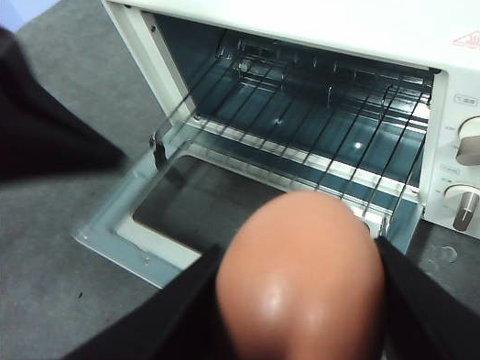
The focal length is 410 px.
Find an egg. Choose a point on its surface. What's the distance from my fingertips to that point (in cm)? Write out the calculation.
Where the fingertips would meet: at (299, 253), depth ~ 12.3 cm
Egg: at (300, 281), depth ~ 8.8 cm
Ahead = object depth - fingertip depth = 8.8 - 12.3 = -3.5 cm
Right of the fingertips ~ 0.0 cm
Down from the fingertips ~ -0.3 cm
Total distance = sqrt(ahead**2 + right**2 + down**2) = sqrt((-3.5)**2 + 0.0**2 + (-0.3)**2) = 3.5 cm
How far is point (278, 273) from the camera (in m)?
0.089
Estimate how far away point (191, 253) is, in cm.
40.8
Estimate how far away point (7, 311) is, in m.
0.400
